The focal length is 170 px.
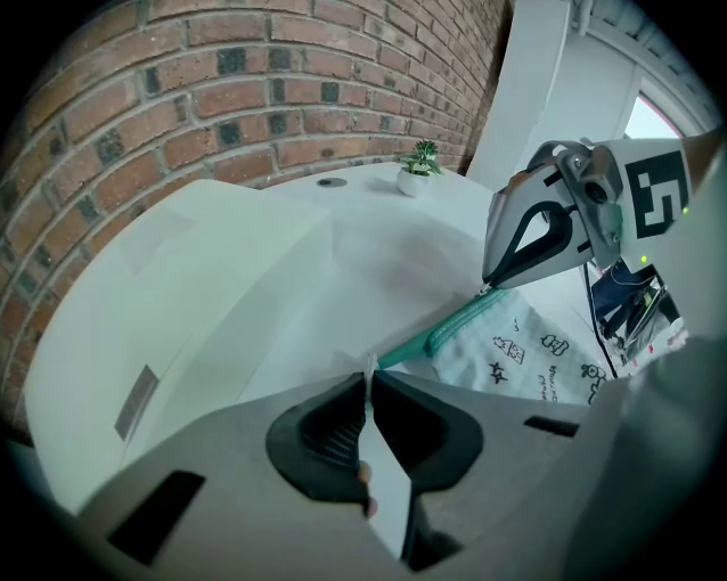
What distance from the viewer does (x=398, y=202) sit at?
271 millimetres

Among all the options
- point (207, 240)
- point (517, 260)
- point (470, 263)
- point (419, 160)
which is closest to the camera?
point (207, 240)

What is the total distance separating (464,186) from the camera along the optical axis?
405 millimetres

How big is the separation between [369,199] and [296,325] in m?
0.235

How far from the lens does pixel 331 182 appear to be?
0.998 ft

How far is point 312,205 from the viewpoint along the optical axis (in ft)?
0.413

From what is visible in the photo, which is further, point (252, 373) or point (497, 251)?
point (497, 251)

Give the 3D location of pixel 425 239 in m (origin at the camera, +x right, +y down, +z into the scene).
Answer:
(0.080, -0.066, 0.210)

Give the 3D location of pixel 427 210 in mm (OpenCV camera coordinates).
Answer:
(109, -136, 266)

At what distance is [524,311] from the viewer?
0.433 feet

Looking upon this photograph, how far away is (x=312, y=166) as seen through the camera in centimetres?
31.9

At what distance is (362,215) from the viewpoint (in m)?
0.232

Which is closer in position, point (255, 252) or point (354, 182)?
point (255, 252)

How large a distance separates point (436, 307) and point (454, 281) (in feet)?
0.142

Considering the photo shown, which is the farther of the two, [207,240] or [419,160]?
[419,160]

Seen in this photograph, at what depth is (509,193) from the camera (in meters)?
0.100

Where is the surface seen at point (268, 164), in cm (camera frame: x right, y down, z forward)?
(-17.7, -23.3, 25.4)

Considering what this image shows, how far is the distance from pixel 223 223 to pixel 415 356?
167 millimetres

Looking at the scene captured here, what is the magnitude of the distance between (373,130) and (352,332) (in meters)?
0.496

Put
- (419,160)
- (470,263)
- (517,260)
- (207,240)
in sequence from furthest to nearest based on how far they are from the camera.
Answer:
(419,160) → (470,263) → (517,260) → (207,240)

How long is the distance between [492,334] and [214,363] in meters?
0.185

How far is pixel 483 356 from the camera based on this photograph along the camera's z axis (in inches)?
4.31

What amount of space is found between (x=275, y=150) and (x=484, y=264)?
37.4cm
